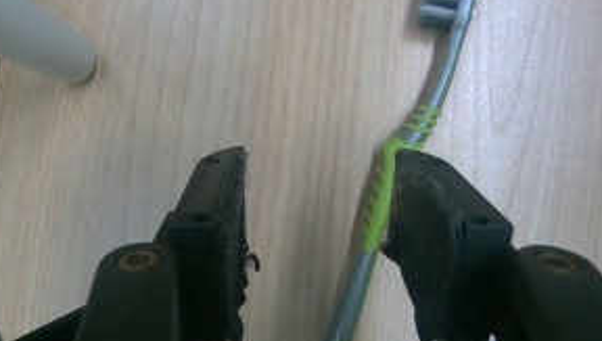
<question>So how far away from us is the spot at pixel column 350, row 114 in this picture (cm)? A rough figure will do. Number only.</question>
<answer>16</answer>
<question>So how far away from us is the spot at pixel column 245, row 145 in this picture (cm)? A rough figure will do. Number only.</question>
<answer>16</answer>
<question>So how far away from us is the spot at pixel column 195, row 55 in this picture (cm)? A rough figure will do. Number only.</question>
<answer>16</answer>
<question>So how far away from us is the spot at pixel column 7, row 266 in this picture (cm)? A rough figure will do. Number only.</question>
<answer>16</answer>
